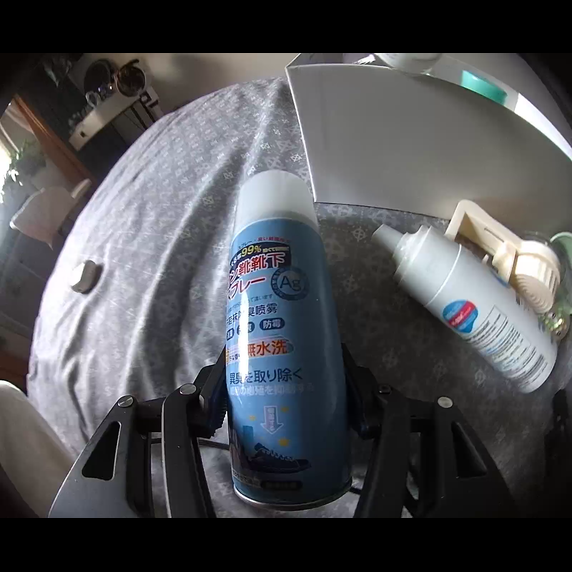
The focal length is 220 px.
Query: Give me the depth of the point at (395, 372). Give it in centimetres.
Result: 12.6
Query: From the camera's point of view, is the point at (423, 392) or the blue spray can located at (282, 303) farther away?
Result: point at (423, 392)
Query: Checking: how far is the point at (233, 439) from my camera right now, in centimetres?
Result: 7.3
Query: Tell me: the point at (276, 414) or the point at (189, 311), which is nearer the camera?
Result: point at (276, 414)
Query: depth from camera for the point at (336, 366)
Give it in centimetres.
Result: 8.4
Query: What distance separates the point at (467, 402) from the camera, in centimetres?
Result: 10.7
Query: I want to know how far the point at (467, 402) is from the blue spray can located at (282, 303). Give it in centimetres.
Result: 15.0
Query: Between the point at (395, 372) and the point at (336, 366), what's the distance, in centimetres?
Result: 7.0
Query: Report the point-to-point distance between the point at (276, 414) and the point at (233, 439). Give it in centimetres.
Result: 2.5
